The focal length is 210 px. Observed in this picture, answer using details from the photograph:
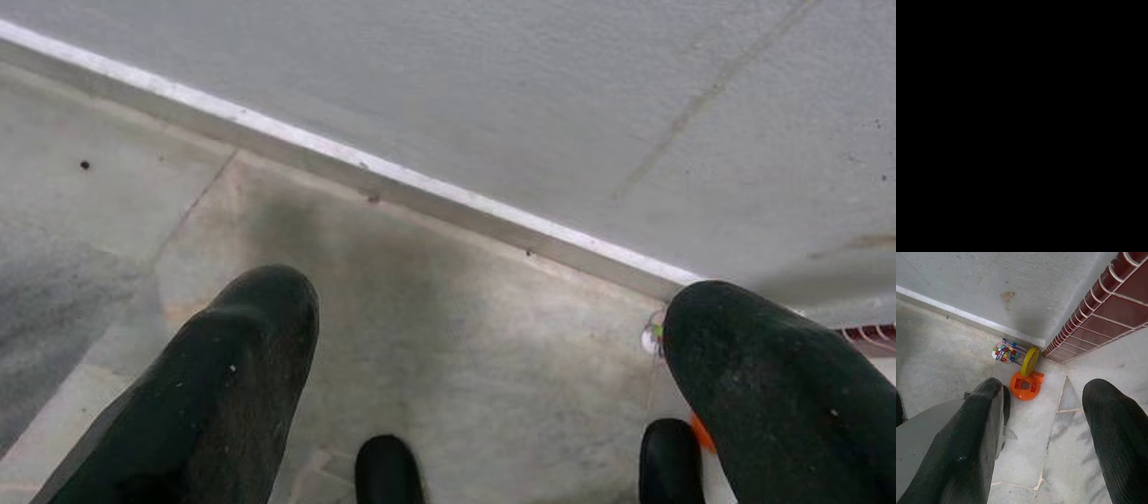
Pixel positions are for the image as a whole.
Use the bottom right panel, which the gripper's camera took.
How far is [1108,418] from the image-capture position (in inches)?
2.92

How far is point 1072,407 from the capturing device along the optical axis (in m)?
0.646

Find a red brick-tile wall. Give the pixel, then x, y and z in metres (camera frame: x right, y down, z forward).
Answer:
(1140, 304), at (0.099, -0.061, 0.173)

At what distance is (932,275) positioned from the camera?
1.176 feet

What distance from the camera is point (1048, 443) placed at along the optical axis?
25.48 inches

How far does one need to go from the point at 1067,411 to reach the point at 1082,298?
0.462m

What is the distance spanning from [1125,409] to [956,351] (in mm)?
628

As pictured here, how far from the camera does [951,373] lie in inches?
25.47

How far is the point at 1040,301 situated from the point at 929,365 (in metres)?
0.475

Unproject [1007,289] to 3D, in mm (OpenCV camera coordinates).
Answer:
(-21, -125, 298)

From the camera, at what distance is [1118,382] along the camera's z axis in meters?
0.645

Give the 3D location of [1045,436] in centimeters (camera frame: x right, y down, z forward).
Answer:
(7.1, 18.0, 64.7)

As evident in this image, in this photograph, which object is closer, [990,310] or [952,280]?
[952,280]

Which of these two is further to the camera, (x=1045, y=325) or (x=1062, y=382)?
(x=1062, y=382)

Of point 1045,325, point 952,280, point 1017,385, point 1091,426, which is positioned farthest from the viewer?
point 1017,385

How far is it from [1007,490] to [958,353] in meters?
0.444

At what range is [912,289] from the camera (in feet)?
1.711

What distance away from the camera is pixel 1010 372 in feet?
2.108
